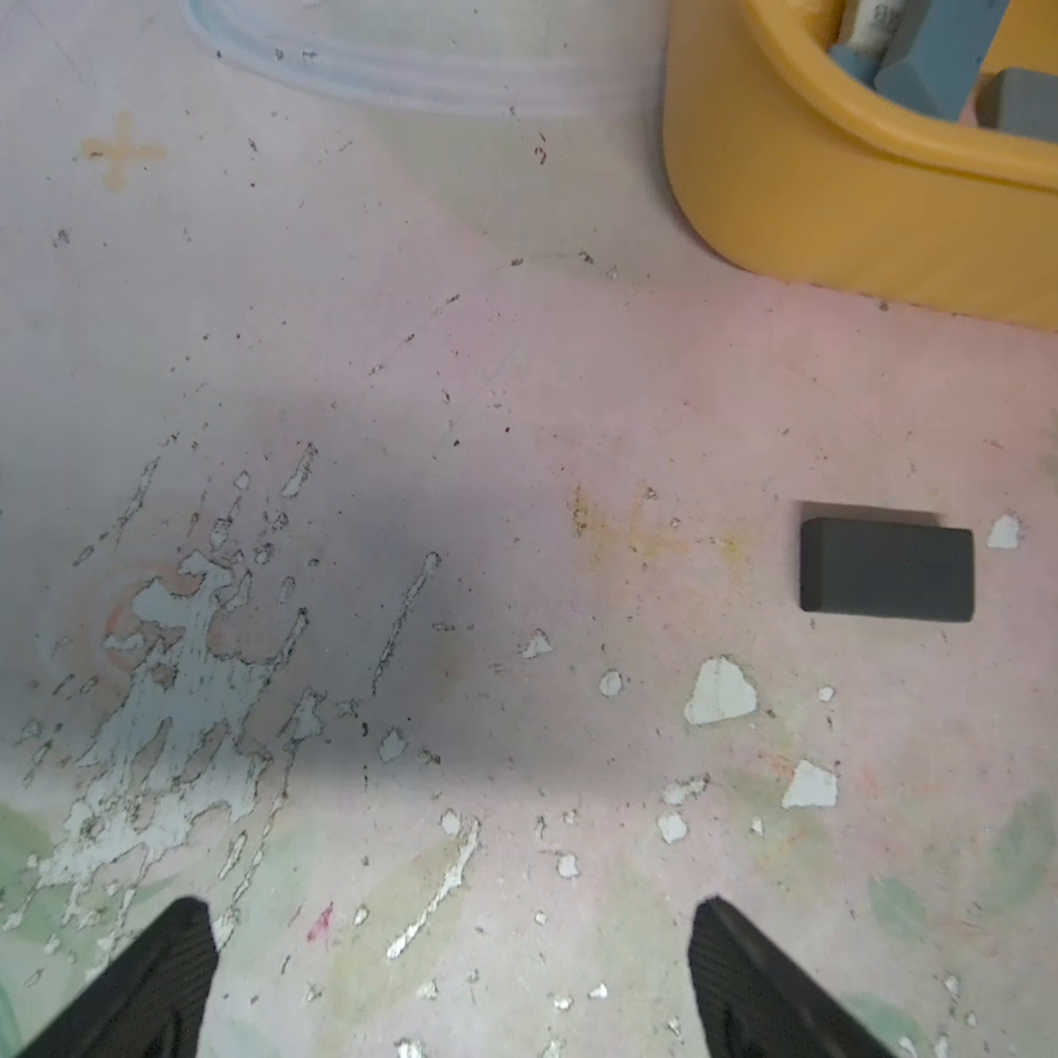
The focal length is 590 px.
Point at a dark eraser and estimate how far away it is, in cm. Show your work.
Pixel: (875, 567)
Edges: (801, 562), (973, 576)
Apparent span = √((973 − 801)² + (576 − 562)²) = 173 px
Actual span ≈ 4.7 cm
Depth = focal length × actual span / apparent span = 590 × 4.7 / 173 = 16.0 cm
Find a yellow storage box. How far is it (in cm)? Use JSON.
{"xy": [845, 192], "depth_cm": 13.3}
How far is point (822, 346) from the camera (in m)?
0.18
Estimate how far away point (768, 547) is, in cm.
17.3
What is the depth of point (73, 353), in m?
0.17
